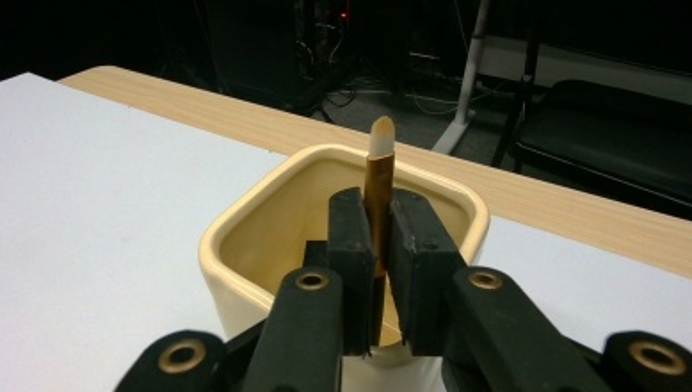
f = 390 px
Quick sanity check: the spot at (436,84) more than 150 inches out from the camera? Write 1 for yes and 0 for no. 0
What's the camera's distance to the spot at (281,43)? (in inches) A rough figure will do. 60 inches
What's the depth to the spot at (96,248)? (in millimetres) 271 millimetres
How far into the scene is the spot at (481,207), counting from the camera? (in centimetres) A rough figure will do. 14 centimetres
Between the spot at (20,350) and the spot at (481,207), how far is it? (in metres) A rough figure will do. 0.26 metres
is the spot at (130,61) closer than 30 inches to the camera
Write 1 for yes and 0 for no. 0
